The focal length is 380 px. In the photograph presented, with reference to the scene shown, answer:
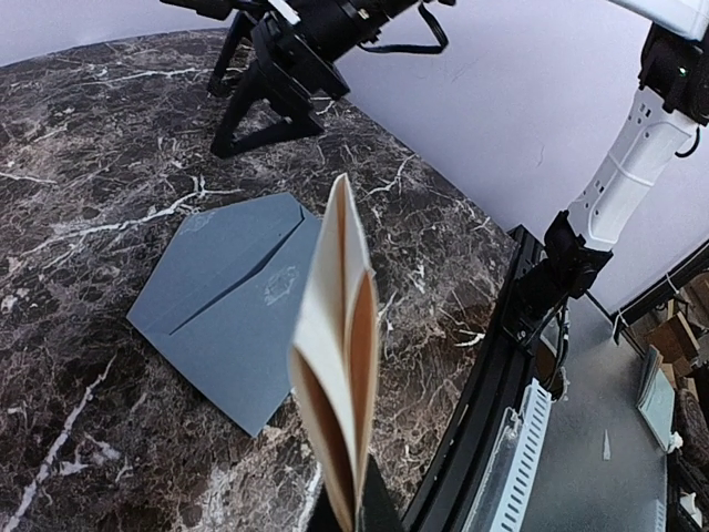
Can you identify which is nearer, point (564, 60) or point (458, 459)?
point (458, 459)

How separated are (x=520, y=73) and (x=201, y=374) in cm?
63.8

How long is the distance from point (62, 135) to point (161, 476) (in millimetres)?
351

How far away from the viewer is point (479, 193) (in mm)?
690

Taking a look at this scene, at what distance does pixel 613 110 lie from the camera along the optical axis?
0.482 metres

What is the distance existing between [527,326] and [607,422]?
0.215 metres

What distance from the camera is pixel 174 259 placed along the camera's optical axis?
0.296m

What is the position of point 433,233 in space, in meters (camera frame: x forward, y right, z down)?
(0.504, 0.120, -0.046)

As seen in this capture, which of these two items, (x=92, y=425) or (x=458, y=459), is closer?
(x=92, y=425)

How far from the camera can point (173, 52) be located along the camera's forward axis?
50.1 centimetres

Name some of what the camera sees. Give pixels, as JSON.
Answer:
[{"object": "letter", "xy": [336, 366]}]

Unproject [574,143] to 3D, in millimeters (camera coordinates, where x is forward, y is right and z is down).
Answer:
(548, 393, -213)

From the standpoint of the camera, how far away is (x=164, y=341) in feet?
0.802

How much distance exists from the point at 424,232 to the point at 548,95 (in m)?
0.341

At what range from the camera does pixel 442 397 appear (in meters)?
0.343

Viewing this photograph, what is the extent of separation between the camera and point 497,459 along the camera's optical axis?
32.1 centimetres

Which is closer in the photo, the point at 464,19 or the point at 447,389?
the point at 447,389

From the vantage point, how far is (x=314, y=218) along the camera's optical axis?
15.49 inches
